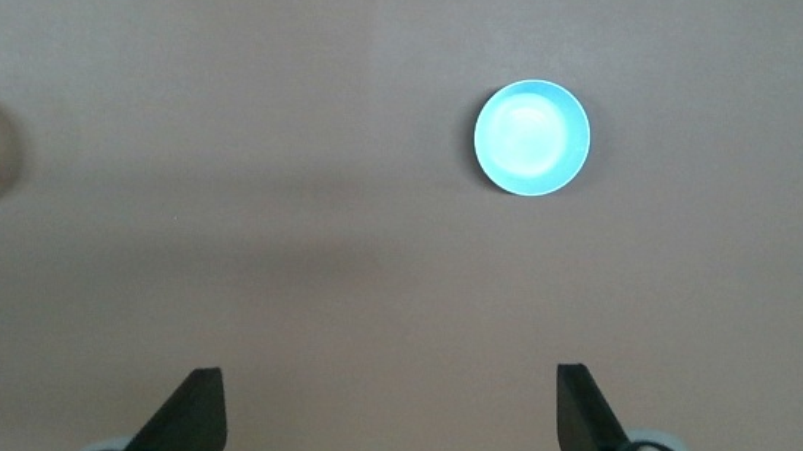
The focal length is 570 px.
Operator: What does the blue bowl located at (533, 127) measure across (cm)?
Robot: 12.1 centimeters, roughly.
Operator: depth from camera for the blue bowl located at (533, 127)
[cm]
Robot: 62.4 centimeters or so.
